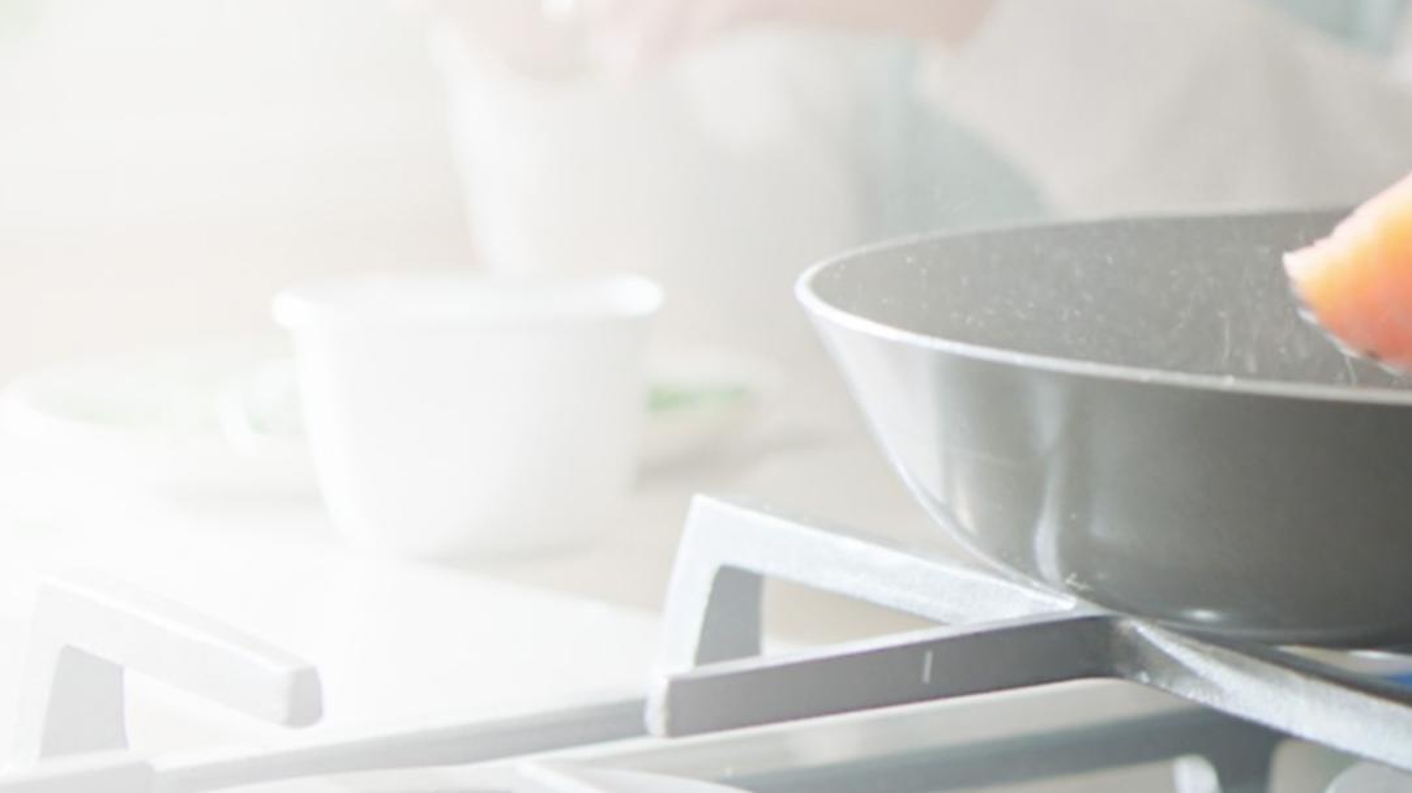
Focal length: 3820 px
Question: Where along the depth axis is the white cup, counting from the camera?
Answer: ~81.5 cm.

